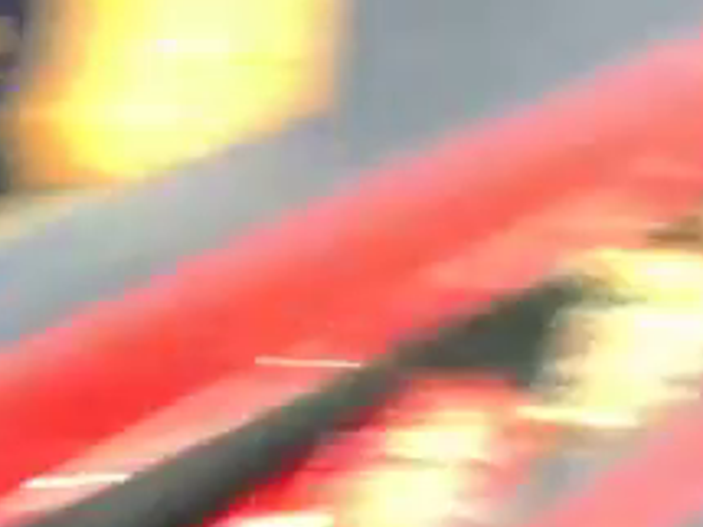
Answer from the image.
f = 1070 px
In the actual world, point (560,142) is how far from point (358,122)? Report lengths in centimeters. Around 6.1 cm.
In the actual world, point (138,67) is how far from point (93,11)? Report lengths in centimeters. Around 2.2 cm.
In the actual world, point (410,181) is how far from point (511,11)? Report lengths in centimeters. Around 8.0 cm.
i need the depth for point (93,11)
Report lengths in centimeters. Around 24.2 cm.
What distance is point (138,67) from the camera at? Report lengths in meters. Around 0.260 m.
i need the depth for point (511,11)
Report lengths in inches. Around 13.5 in.
